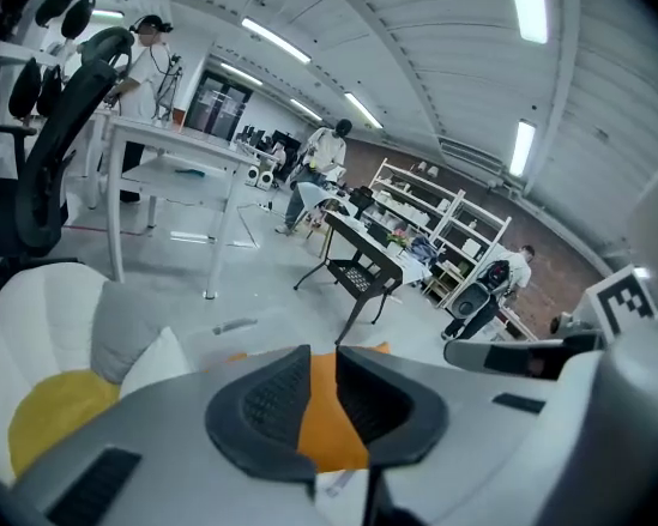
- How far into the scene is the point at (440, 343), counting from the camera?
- 6.3 feet.
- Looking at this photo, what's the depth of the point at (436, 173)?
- 11.3 feet.
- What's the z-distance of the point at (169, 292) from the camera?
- 2.6 feet.
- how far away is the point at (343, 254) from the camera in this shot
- 8.6 feet.
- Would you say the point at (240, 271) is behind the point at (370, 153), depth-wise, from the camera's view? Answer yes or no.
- No.
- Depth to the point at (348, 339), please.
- 4.1 feet.
